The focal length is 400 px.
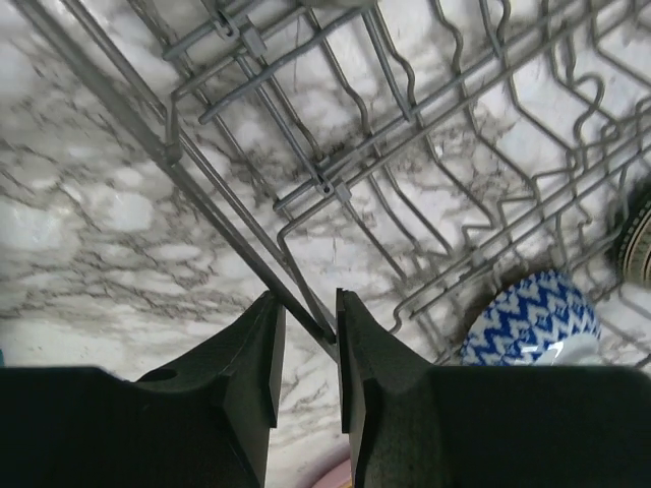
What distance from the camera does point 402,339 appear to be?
306 mm

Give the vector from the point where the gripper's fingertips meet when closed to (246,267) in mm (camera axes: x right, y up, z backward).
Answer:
(-41, 8, -81)

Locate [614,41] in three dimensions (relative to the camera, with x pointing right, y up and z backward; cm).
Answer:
(17.2, 12.5, -23.8)

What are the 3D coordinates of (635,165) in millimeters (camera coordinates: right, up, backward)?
(230, 63, -296)

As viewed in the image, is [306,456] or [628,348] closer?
[306,456]

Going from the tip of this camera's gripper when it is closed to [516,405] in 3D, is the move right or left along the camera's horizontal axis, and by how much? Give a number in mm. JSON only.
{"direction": "right", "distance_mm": 22}

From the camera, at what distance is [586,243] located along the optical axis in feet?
1.060

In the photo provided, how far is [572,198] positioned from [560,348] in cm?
10.9

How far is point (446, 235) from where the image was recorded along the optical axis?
0.269 m

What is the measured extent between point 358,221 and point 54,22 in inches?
6.54

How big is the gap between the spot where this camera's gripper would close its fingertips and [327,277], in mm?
103

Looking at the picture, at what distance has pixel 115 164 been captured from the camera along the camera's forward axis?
0.180m

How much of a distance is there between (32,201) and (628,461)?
8.53 inches

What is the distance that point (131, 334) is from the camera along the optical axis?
22.6cm

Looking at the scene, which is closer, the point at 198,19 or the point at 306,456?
the point at 198,19

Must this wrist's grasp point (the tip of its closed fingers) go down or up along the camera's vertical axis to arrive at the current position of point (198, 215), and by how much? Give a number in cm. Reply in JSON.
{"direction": "up", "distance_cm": 3.6}

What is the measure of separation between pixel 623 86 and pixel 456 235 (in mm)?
143

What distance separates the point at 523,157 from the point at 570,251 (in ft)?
0.369

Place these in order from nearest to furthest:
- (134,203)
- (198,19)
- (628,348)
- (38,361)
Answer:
(198,19) < (134,203) < (38,361) < (628,348)

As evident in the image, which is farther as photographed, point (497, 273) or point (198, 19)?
point (497, 273)

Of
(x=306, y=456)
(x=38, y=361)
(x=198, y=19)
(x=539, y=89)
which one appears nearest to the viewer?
(x=198, y=19)

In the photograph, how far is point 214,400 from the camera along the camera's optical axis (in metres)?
0.058

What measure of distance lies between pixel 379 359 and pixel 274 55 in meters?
0.152

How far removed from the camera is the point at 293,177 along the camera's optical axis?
0.212 m

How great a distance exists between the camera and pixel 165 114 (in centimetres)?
17.7

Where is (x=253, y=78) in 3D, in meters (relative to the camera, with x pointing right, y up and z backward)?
(-0.035, 0.078, -0.182)

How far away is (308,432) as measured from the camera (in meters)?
0.325
